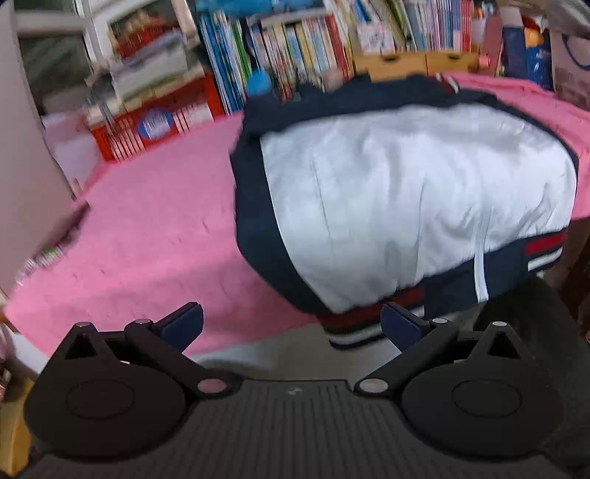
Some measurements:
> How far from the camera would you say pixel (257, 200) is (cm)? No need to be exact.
About 24 centimetres
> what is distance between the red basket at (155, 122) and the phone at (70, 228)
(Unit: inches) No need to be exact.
About 16 inches
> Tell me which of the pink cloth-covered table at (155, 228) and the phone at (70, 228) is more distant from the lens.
The phone
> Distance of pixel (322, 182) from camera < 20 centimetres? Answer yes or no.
No
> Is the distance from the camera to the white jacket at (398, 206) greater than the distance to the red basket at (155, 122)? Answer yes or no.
No
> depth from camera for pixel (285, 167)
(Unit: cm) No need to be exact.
About 28 centimetres
